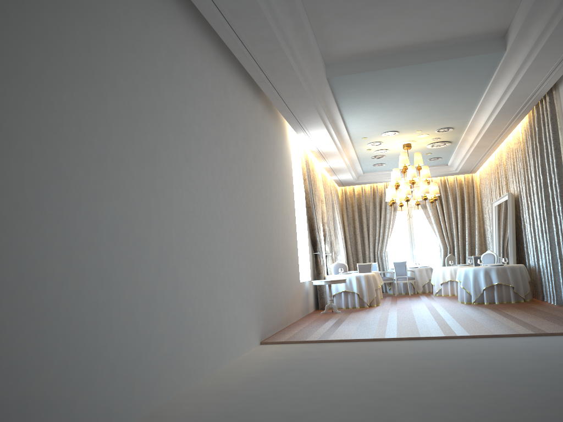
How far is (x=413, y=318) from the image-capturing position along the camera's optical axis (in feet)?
29.9

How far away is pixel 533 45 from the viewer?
283 inches

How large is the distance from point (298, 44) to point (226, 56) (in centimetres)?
106

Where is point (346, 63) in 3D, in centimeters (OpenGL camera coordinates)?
(112, 254, -840)

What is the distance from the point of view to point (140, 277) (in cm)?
417

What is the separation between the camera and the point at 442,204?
1795cm

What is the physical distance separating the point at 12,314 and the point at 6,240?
42 centimetres

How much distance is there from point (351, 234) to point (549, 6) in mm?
12844

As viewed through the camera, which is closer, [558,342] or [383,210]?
[558,342]

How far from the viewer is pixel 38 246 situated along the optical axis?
3013 mm

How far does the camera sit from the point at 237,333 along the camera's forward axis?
6.46 metres

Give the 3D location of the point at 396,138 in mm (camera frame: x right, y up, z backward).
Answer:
(3054, 1917, -12929)

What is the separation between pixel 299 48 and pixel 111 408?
211 inches

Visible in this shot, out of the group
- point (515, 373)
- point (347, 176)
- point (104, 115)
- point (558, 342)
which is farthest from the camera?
point (347, 176)

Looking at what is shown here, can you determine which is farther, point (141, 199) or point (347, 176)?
point (347, 176)

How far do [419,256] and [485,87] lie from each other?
625 inches

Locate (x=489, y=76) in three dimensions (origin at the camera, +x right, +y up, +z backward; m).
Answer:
(3.79, 2.45, -8.89)

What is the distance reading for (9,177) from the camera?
9.31 ft

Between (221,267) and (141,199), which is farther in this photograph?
(221,267)

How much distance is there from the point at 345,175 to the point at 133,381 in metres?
13.1

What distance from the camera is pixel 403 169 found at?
43.2 feet

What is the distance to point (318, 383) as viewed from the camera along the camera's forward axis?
186 inches

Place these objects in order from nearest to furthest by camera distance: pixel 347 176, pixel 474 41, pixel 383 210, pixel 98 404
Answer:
pixel 98 404, pixel 474 41, pixel 347 176, pixel 383 210
